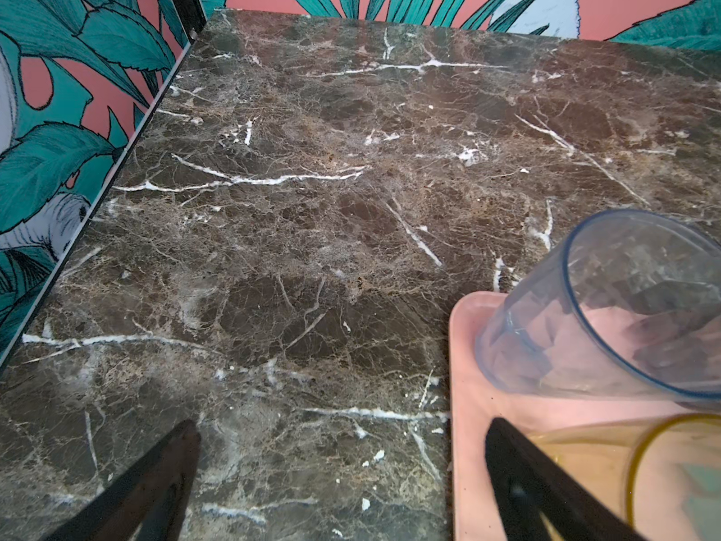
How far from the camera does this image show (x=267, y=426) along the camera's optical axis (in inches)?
9.46

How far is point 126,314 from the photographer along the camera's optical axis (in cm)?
26.8

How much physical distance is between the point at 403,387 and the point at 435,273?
0.104 metres

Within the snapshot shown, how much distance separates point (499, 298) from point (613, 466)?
167 mm

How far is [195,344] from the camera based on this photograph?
26.2cm

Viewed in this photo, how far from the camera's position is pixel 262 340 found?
10.49 inches

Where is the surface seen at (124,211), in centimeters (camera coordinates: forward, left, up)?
(31.0, 25.6, 5.9)

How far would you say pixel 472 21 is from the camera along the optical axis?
0.467 meters

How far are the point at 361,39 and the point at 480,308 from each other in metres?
0.404

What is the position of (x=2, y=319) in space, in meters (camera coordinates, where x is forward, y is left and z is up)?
(0.286, 0.365, -0.048)

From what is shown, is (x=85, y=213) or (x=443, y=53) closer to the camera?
(x=85, y=213)

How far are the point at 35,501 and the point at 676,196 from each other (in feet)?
2.098

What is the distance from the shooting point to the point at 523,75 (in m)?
0.424

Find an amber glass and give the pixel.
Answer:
(687, 479)

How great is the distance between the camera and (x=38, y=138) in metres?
0.291

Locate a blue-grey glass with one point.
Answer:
(626, 318)

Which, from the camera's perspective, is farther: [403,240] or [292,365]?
[403,240]

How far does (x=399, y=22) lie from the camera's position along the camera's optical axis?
473 millimetres

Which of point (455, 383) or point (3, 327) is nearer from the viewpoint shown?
point (455, 383)
